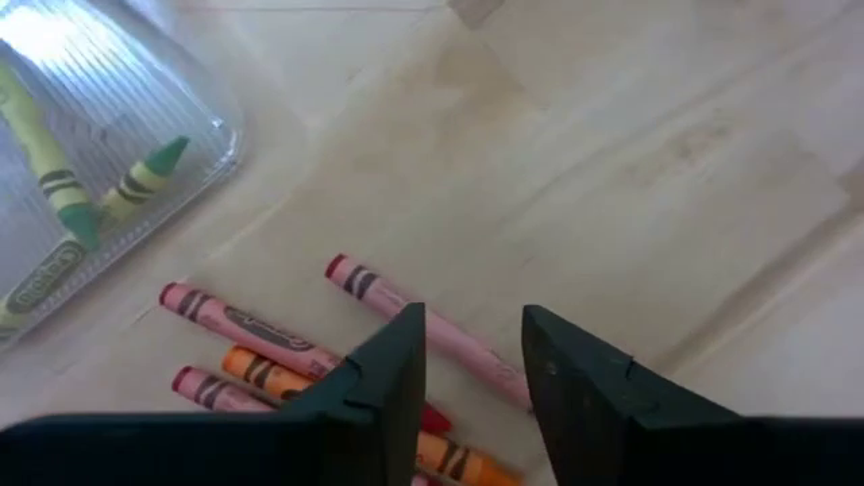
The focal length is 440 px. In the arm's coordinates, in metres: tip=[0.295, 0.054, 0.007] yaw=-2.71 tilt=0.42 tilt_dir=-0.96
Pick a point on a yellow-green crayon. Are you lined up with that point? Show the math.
Yellow-green crayon: at (61, 188)
Where the gripper would land: (475, 317)
Gap right in the picture: about -0.131 m
Gap up in the picture: about 0.040 m
Picture right, in the arm's axes = (cos(yaw), sin(yaw)) = (cos(-2.71), sin(-2.71)) = (-0.908, -0.418)
Picture up, in the arm's axes = (-sin(yaw), cos(yaw)) = (0.418, -0.908)
Move = gap right * picture right + gap up * picture up = -0.131 * (-0.908, -0.418) + 0.040 * (0.418, -0.908) = (0.136, 0.018) m
Target = tip + move = (0.295, 0.054) + (0.136, 0.018) = (0.431, 0.072) m
Length of the move = sqrt(0.136^2 + 0.018^2) = 0.137 m
Lined up (within 0.02 m)? 0.137 >= 0.02, so no
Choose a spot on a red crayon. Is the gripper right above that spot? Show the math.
Red crayon: at (361, 282)
Where the gripper would land: (475, 317)
Gap right in the picture: about -0.033 m
Gap up in the picture: about 0.010 m
Picture right, in the arm's axes = (cos(yaw), sin(yaw)) = (cos(-2.71), sin(-2.71)) = (-0.908, -0.418)
Picture up, in the arm's axes = (-sin(yaw), cos(yaw)) = (0.418, -0.908)
Move = gap right * picture right + gap up * picture up = -0.033 * (-0.908, -0.418) + 0.010 * (0.418, -0.908) = (0.034, 0.005) m
Target = tip + move = (0.295, 0.054) + (0.034, 0.005) = (0.329, 0.059) m
Length of the move = sqrt(0.034^2 + 0.005^2) = 0.034 m
Lined up (within 0.02 m)? 0.034 >= 0.02, so no
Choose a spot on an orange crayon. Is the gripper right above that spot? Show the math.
Orange crayon: at (451, 461)
Where the gripper would land: (475, 317)
Gap right in the picture: about -0.006 m
Gap up in the picture: about -0.039 m
Picture right, in the arm's axes = (cos(yaw), sin(yaw)) = (cos(-2.71), sin(-2.71)) = (-0.908, -0.418)
Picture up, in the arm's axes = (-sin(yaw), cos(yaw)) = (0.418, -0.908)
Move = gap right * picture right + gap up * picture up = -0.006 * (-0.908, -0.418) + (-0.039) * (0.418, -0.908) = (-0.011, 0.038) m
Target = tip + move = (0.295, 0.054) + (-0.011, 0.038) = (0.284, 0.092) m
Length of the move = sqrt((-0.011)^2 + 0.038^2) = 0.040 m
Lined up (within 0.02 m)? 0.040 >= 0.02, so no
